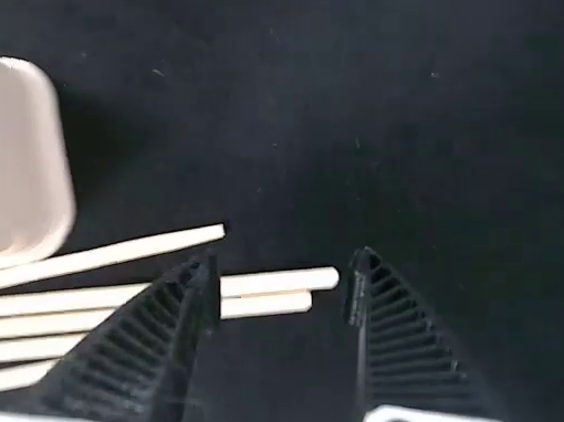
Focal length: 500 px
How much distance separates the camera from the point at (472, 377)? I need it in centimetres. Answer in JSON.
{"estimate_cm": 9.2}
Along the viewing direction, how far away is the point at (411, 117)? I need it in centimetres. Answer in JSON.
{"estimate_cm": 16.7}
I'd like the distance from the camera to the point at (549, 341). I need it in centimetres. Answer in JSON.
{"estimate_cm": 16.7}
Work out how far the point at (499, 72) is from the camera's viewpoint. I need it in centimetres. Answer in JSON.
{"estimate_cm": 16.5}
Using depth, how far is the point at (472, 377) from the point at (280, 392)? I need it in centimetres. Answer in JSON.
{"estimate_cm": 9.5}
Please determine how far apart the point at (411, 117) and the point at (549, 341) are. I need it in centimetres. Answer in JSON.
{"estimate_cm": 8.4}
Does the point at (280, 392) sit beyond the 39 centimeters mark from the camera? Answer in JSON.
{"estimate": false}
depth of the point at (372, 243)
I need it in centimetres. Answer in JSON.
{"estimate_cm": 17.0}
